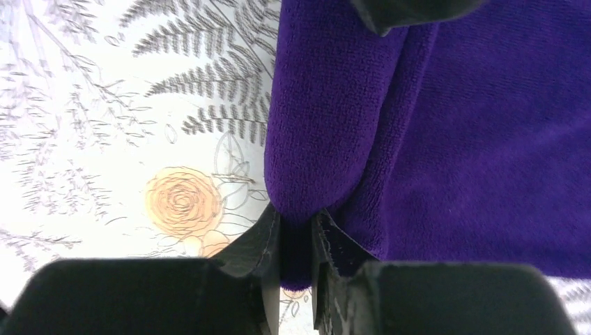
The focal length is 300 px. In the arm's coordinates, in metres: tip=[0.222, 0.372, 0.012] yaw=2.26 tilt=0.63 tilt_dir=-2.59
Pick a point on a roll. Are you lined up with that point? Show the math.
Roll: pixel (296, 248)
Where the gripper would land if lowered straight down: (296, 206)
Gap right in the image: about -0.003 m
Gap up in the image: about -0.009 m
Image right, in the arm's axes = (cos(yaw), sin(yaw)) = (cos(2.26), sin(2.26)) = (-0.636, 0.772)
Image up, in the arm's axes = (-sin(yaw), cos(yaw)) = (-0.772, -0.636)
Move = gap right * image right + gap up * image up = -0.003 * (-0.636, 0.772) + (-0.009) * (-0.772, -0.636) = (0.009, 0.003) m
Target = tip + move = (0.222, 0.372) + (0.009, 0.003) = (0.231, 0.375) m
Length of the move = sqrt(0.009^2 + 0.003^2) = 0.009 m
Lined up (within 0.02 m)? 0.009 < 0.02, so yes
